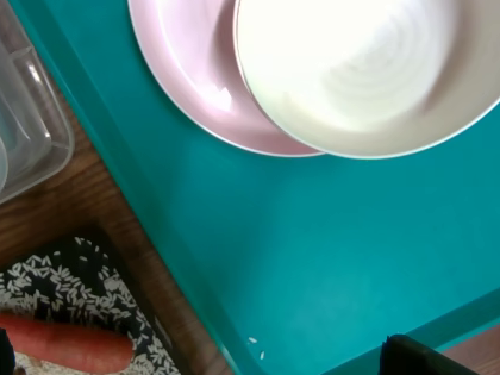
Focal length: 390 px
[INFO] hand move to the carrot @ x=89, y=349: 6.8 cm to the left; 11.5 cm down; 11.1 cm forward
